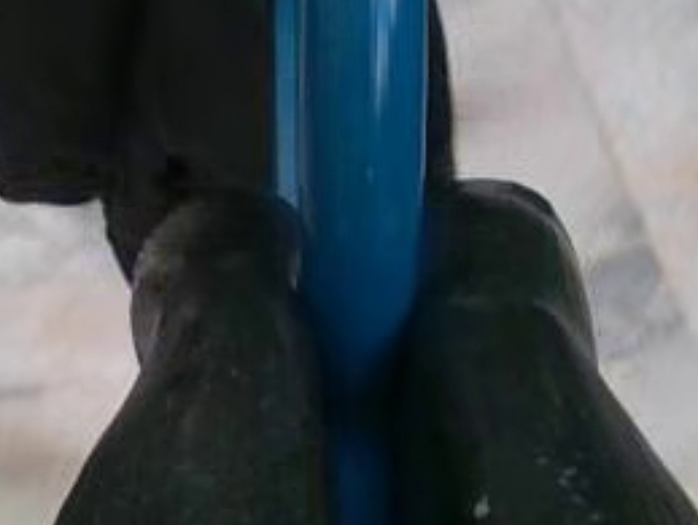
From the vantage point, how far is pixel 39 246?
2.749 ft

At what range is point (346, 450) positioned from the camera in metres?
0.077

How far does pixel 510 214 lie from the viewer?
0.083 meters

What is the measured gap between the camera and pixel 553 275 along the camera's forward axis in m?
0.079

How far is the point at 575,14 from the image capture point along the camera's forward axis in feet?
3.234

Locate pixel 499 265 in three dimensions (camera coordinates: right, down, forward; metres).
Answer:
(0.010, 0.000, 0.078)

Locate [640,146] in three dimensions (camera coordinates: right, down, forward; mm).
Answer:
(245, -99, 936)

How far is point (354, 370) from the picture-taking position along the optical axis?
0.076m

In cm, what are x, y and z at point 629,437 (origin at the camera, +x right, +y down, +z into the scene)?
(1.6, 1.0, 6.6)

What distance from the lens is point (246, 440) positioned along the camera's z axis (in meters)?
0.062

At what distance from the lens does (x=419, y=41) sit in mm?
78

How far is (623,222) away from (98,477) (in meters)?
0.877

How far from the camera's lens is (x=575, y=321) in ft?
0.251
